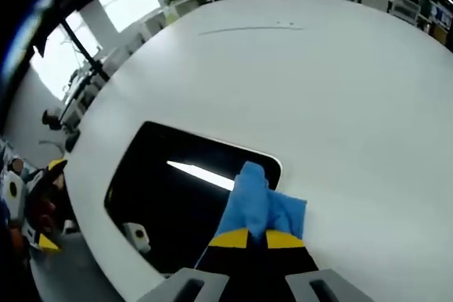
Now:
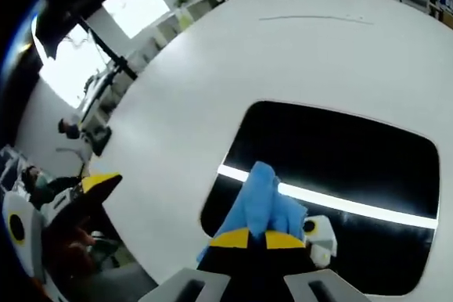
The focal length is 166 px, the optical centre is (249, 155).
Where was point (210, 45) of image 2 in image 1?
[153, 62]
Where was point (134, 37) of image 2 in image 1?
[123, 31]
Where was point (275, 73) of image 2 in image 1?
[170, 95]
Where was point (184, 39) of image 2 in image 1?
[145, 49]
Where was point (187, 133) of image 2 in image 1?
[114, 141]
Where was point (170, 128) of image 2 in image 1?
[108, 136]
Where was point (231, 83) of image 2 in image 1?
[145, 103]
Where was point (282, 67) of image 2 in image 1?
[177, 88]
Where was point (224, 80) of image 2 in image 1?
[143, 99]
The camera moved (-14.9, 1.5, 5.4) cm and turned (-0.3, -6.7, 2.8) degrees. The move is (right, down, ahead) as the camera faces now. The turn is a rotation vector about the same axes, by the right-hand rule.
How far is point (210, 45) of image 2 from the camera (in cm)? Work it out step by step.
Match in image 1: (153, 62)
Lens distortion: too large to triangulate
Depth by eye ≈ 34.0 cm
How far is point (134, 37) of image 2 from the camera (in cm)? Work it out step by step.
Match in image 1: (123, 31)
Lens distortion: too large to triangulate
Depth by eye ≈ 266.0 cm
